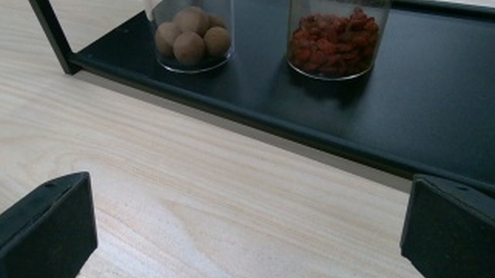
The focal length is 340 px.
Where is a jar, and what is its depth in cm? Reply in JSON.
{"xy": [340, 6], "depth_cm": 20.3}
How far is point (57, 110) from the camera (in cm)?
25.2
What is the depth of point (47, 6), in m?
0.24
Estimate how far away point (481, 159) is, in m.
0.18
